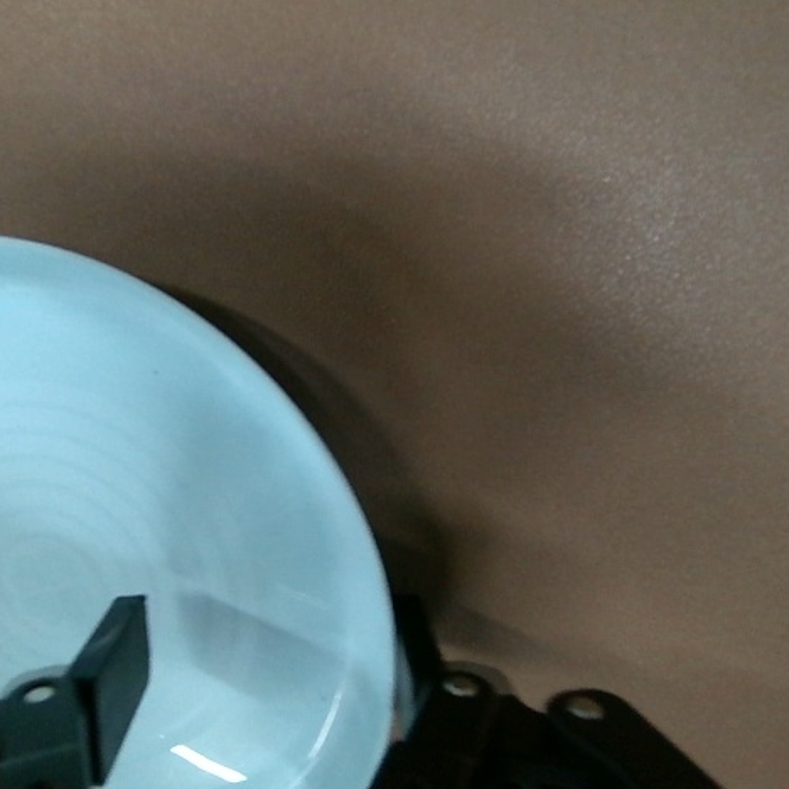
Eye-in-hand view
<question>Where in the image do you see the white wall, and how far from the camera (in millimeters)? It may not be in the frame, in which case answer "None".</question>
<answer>None</answer>
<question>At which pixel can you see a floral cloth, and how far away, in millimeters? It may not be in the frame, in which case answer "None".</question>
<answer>None</answer>
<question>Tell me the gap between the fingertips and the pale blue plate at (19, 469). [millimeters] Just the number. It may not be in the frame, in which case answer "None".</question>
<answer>73</answer>
